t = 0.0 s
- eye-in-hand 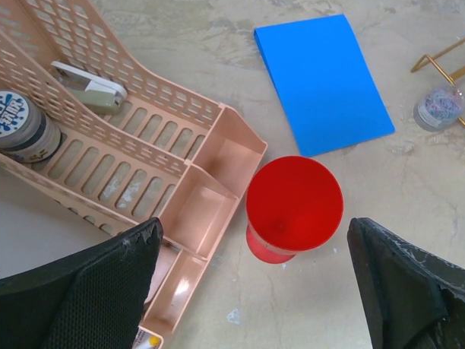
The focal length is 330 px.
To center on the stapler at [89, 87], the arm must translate left.
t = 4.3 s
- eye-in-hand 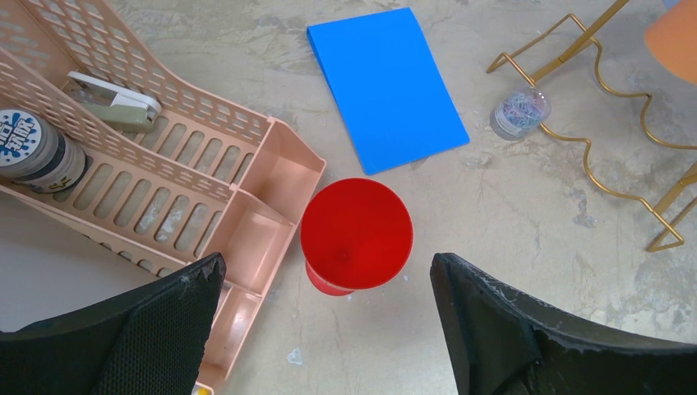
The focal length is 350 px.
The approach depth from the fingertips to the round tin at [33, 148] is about 17 cm.
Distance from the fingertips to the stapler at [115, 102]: 39 cm.
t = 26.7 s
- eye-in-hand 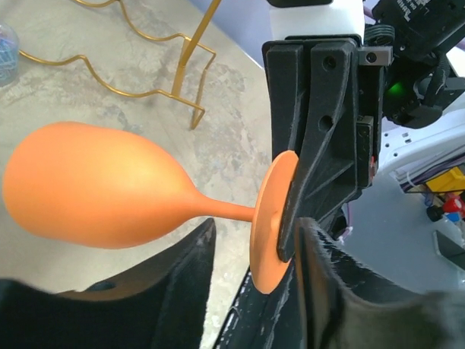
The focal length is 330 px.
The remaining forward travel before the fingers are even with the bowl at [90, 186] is 3 cm.
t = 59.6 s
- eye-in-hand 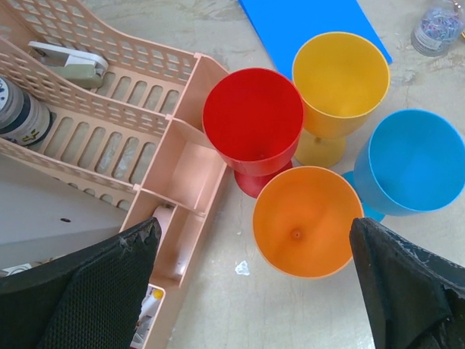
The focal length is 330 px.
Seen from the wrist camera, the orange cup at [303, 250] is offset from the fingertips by 3 cm to the right.
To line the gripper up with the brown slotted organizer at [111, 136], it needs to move 21 cm to the left.
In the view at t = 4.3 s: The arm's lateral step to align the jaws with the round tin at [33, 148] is 29 cm to the left.
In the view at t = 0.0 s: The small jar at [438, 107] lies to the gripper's right.
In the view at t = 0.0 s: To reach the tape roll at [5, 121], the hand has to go left.
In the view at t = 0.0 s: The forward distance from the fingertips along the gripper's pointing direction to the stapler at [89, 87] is 29 cm.
